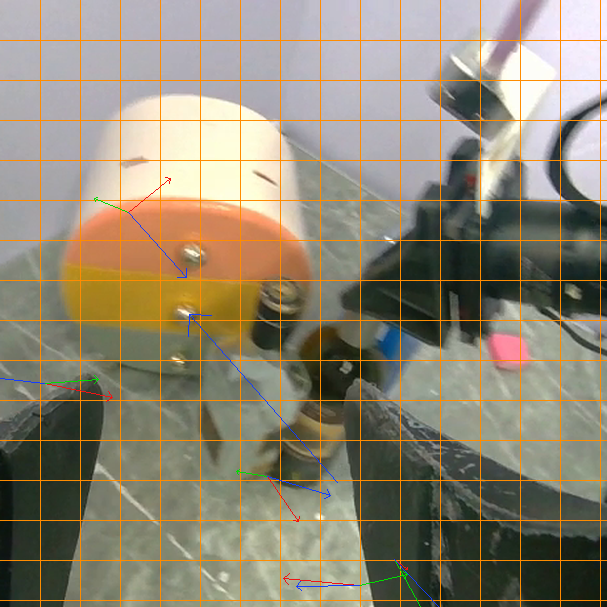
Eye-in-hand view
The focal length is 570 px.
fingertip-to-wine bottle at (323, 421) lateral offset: 3 inches right
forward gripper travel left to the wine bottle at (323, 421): 6 inches
